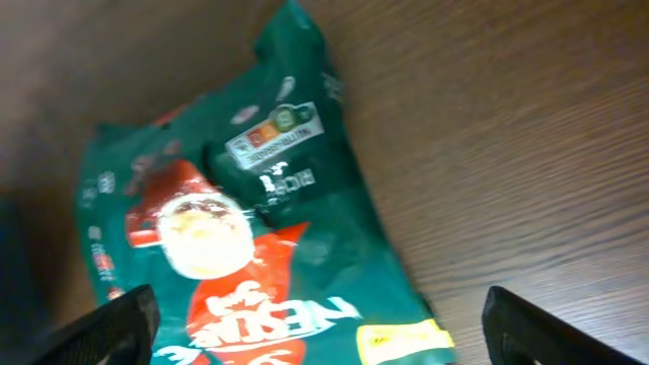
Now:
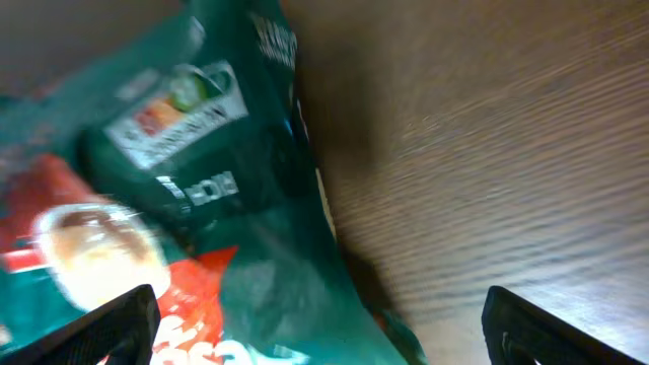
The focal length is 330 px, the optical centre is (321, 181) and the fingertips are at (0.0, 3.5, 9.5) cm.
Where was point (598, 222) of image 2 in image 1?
[566, 219]
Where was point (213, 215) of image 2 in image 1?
[291, 201]
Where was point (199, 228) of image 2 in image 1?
[279, 211]
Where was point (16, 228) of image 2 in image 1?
[145, 213]
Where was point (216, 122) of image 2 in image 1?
[304, 137]
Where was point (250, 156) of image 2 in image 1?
[325, 159]
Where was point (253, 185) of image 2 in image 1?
[324, 178]
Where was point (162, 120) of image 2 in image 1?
[266, 137]
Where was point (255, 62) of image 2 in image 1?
[326, 101]
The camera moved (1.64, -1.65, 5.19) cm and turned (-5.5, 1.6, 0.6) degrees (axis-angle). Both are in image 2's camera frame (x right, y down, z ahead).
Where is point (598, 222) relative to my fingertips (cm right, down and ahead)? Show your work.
Match in image 1: (566, 219)
Lens distortion: small
Without the rotation = (566, 219) rotated by (5.5, -1.6, -0.6) degrees = (551, 184)
Shift in x = 551 - 598 = -47 px
Pixels from centre = 551 - 321 = 230 px
Depth = (focal length × move right - pixels from centre × move ahead) / shift = (330 × 1.64 - 230 × 5.19) / (-47) = (541.2 - 1193.7) / (-47) = -652.5 / (-47) = 13.9 cm
Right of the camera = (x - centre x) × depth / focal length = (598 - 321) × 13.9 / 330 = 11.7 cm
Down from the camera = (y - centre y) × depth / focal length = (222 - 181) × 13.9 / 330 = 1.7 cm
Offset = (right, down, depth) - fingertips = (11.7, 1.7, 13.9) - (0.0, 3.5, 9.5) = (11.7, -1.8, 4.4) cm
If I closed now, would that point be between the fingertips? no
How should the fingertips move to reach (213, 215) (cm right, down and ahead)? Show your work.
Match in image 1: (291, 201)
Lens distortion: small
Without the rotation = (291, 201) rotated by (5.5, -1.6, -0.6) degrees = (282, 170)
Shift in x = 282 - 213 = 69 px
Pixels from centre = 282 - 321 = -39 px
Depth = (focal length × move right - pixels from centre × move ahead) / shift = (330 × 1.64 - (-39) × 5.19) / 69 = (541.2 - (-202.41)) / 69 = 743.61 / 69 = 10.8 cm
Right of the camera = (x - centre x) × depth / focal length = (213 - 321) × 10.8 / 330 = -3.5 cm
Down from the camera = (y - centre y) × depth / focal length = (215 - 181) × 10.8 / 330 = 1.1 cm
Offset = (right, down, depth) - fingertips = (-3.5, 1.1, 10.8) - (0.0, 3.5, 9.5) = (-3.5, -2.4, 1.3) cm
If I closed now, would that point be between the fingertips? no
